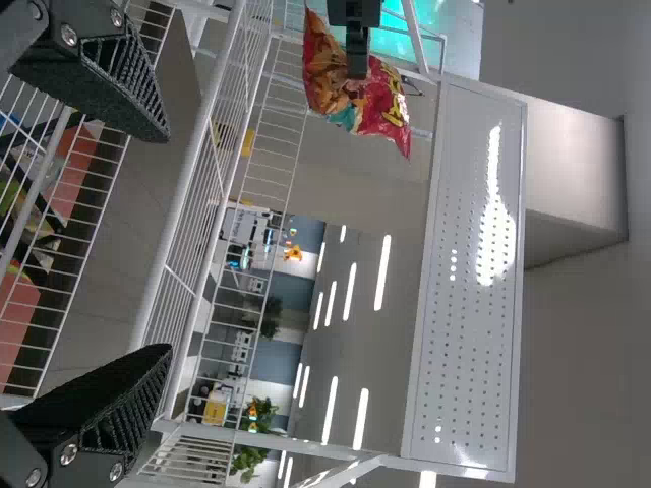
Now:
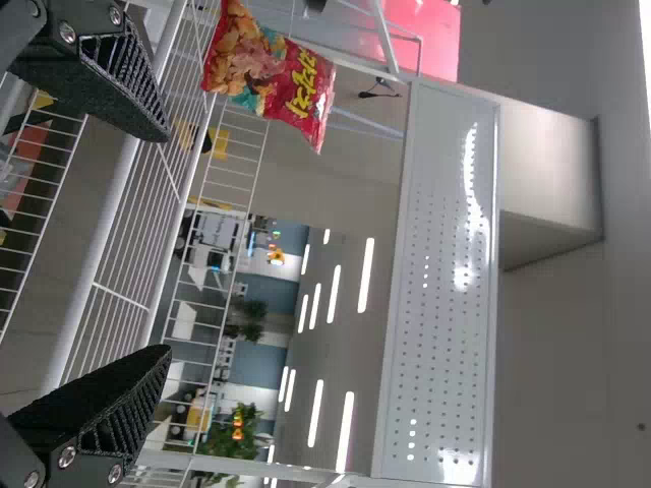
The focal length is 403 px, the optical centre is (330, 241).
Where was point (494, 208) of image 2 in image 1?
[520, 207]
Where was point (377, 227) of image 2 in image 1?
[400, 224]
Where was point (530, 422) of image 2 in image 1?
[548, 422]
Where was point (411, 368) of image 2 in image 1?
[439, 358]
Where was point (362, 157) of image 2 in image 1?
[384, 155]
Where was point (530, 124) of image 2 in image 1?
[553, 123]
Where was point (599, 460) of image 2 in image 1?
[619, 461]
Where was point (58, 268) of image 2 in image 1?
[109, 256]
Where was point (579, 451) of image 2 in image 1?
[598, 453]
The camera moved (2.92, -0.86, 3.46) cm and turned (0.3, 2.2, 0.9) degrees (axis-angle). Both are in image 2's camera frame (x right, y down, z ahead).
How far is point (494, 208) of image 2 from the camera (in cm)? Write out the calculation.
In image 1: (520, 207)
Lens distortion: small
Corrected for the turn = (520, 207) rotated by (-0.3, -2.2, -0.9) degrees = (501, 207)
Shift in x = 501 - 494 = 7 px, too small to triangulate
Estimated depth ≈ 72.8 cm
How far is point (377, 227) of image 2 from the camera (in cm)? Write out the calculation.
In image 1: (400, 224)
Lens distortion: small
Corrected for the turn = (400, 224) rotated by (-0.3, -2.2, -0.9) degrees = (384, 225)
Shift in x = 384 - 377 = 7 px, too small to triangulate
Estimated depth ≈ 234.8 cm
